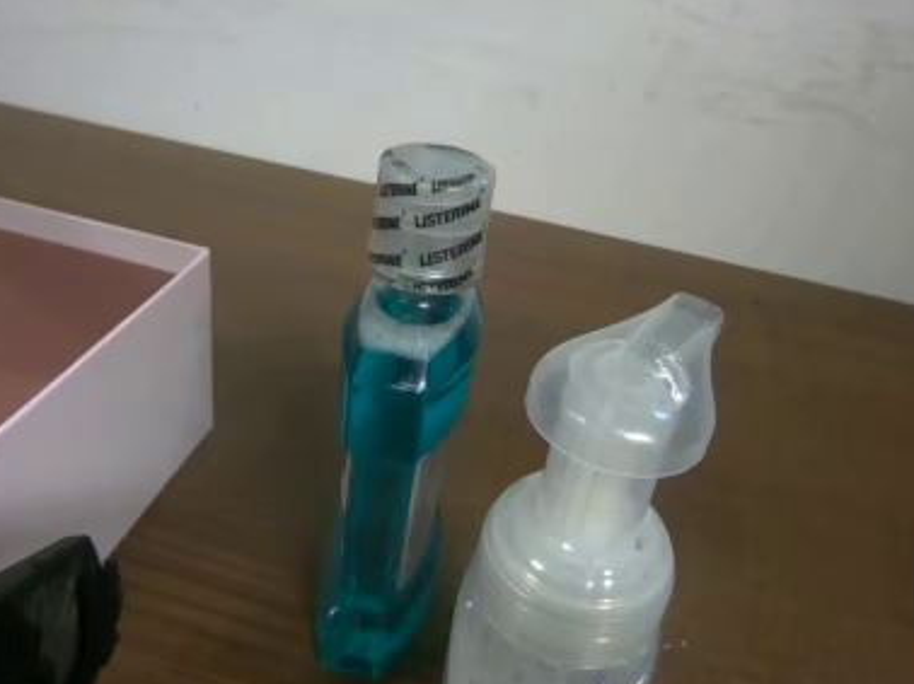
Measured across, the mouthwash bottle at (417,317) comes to 0.032 metres.
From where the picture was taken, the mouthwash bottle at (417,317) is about 0.210 metres away.
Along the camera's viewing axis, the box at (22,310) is 0.349 metres out.
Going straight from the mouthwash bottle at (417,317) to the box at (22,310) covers 0.234 metres.
